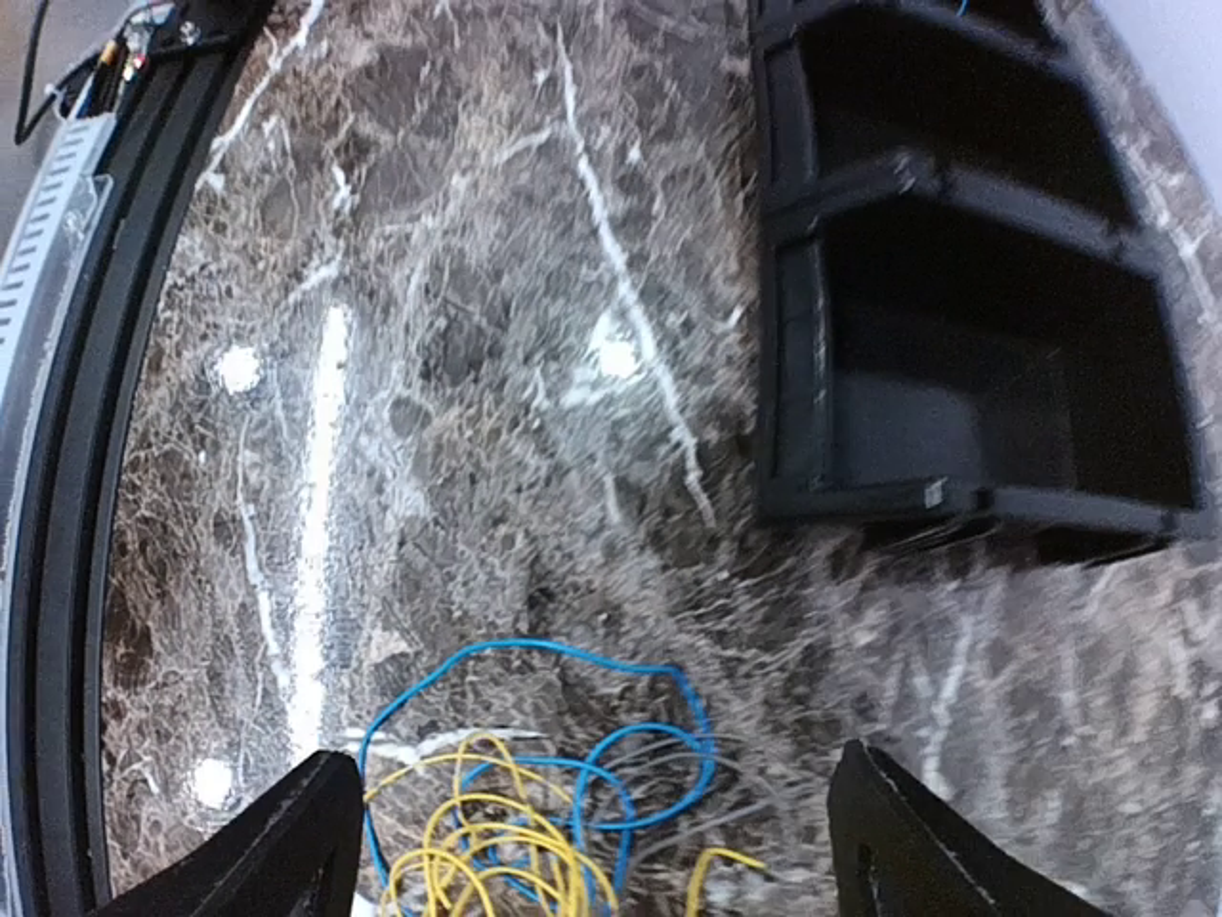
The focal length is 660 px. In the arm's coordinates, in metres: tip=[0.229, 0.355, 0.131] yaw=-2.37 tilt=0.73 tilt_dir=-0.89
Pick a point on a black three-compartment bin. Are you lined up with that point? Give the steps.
Black three-compartment bin: pixel (974, 373)
Where the gripper would land if lowered straight down: (568, 711)
Gap right in the picture: about 0.182 m
Gap up in the picture: about 0.131 m
Picture right, in the arm's axes = (cos(yaw), sin(yaw)) = (cos(-2.37), sin(-2.37)) = (-0.717, -0.697)
Picture up, in the arm's axes = (-sin(yaw), cos(yaw)) = (0.697, -0.717)
Move = gap right * picture right + gap up * picture up = 0.182 * (-0.717, -0.697) + 0.131 * (0.697, -0.717) = (-0.039, -0.221) m
Goal = tip + move = (0.229, 0.355) + (-0.039, -0.221) = (0.190, 0.134) m
Length of the move = sqrt((-0.039)^2 + (-0.221)^2) = 0.224 m
Lined up (within 0.02 m)? 0.224 >= 0.02, so no
